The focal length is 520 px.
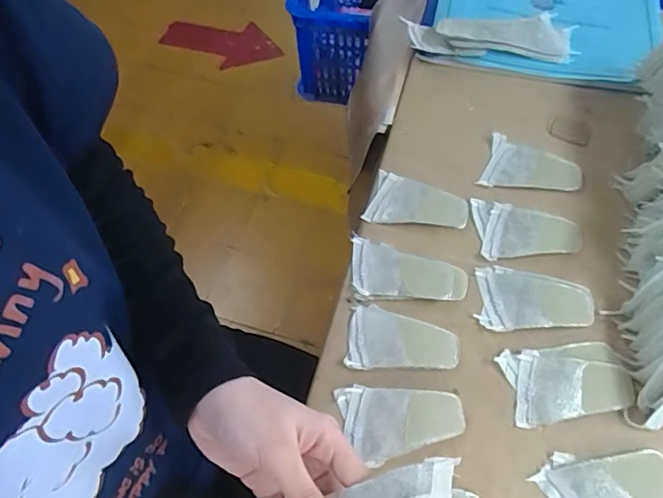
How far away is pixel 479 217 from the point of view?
20.33 inches

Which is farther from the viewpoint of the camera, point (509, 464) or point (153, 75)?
point (153, 75)

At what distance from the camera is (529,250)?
0.493 m

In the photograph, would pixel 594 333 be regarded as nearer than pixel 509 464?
No

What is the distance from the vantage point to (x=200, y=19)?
1.848m

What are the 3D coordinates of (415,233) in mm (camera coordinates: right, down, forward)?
(82, -15, 510)

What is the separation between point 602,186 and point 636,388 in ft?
0.686

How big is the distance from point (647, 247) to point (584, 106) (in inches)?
7.99

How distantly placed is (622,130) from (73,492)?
60.2cm

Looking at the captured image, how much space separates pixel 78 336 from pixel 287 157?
1.223 meters

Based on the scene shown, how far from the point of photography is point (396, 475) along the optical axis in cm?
29.6

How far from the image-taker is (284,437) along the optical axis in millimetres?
307

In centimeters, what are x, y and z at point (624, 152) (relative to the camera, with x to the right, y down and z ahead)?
(30.9, -10.2, 55.1)

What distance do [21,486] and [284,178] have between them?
1.198 m

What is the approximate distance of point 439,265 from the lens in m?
0.486

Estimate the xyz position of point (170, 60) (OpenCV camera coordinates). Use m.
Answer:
(-0.504, -0.592, 1.640)

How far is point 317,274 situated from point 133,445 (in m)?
0.985

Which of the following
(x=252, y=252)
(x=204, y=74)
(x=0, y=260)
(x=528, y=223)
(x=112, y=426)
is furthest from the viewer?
(x=204, y=74)

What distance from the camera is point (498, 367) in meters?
0.437

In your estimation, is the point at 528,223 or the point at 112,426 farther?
the point at 528,223

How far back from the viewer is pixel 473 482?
1.289 feet

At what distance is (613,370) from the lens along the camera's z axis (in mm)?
429

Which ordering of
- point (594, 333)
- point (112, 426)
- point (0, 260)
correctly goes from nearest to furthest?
point (0, 260) → point (112, 426) → point (594, 333)
